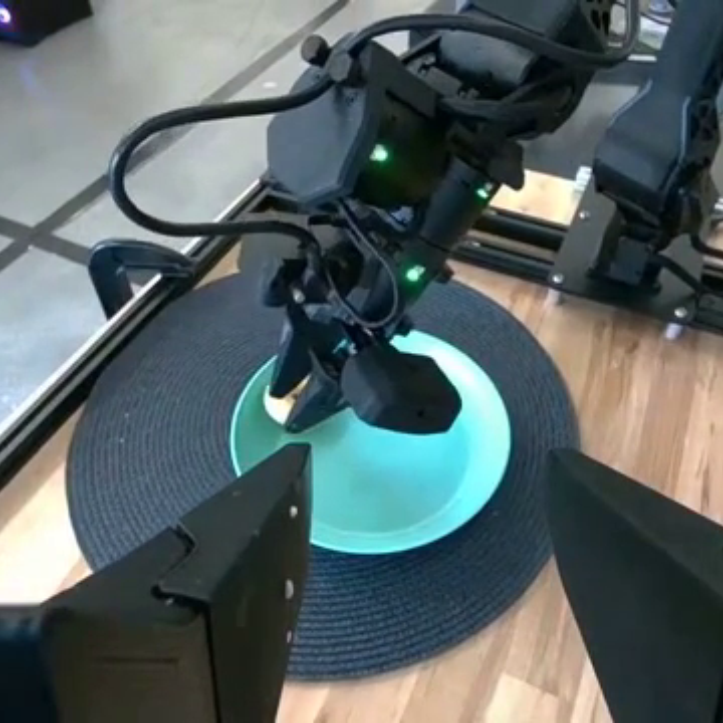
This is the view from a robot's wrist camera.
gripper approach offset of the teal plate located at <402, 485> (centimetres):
31.7
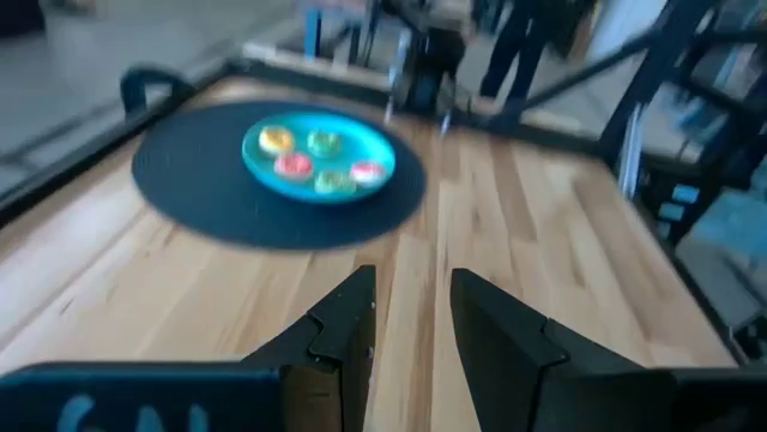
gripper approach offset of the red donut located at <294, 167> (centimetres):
39.0
